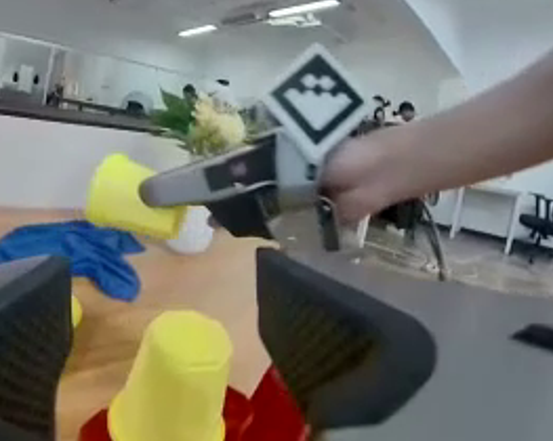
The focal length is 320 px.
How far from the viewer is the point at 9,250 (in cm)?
38.8

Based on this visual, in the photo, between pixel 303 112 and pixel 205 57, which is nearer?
pixel 303 112

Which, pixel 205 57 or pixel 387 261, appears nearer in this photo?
pixel 387 261

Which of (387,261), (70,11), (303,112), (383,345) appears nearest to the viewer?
(383,345)

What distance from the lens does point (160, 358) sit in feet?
0.55

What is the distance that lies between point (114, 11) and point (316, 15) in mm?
3601

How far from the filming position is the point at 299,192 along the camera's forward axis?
0.763 feet

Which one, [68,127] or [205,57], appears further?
[205,57]

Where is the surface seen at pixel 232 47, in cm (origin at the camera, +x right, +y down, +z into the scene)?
(-65.1, -305.4, 509.3)

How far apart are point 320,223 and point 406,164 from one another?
7.7cm

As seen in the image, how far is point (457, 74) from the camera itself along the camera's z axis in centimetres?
400.3

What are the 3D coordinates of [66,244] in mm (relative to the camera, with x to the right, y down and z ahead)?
(-334, 62, 461)

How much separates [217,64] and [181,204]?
5620mm

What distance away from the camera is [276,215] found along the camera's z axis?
257mm

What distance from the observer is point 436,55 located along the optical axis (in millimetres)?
3309

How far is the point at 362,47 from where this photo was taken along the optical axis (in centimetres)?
476.8

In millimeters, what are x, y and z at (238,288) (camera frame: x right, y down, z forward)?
(-62, 119, 576)

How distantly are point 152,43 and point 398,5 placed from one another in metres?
4.42

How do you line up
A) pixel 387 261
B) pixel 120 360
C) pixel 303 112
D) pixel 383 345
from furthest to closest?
pixel 387 261
pixel 120 360
pixel 303 112
pixel 383 345

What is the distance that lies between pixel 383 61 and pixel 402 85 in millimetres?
491

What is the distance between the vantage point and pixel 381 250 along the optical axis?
3.66 m

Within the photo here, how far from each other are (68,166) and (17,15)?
17.188 feet

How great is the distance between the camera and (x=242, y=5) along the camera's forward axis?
4.37m
